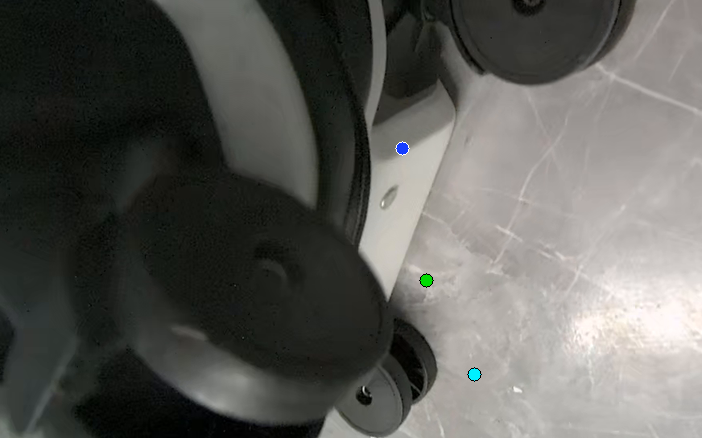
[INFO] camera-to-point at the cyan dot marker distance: 13.2 inches
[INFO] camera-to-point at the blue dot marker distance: 9.5 inches
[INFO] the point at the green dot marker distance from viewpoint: 13.0 inches
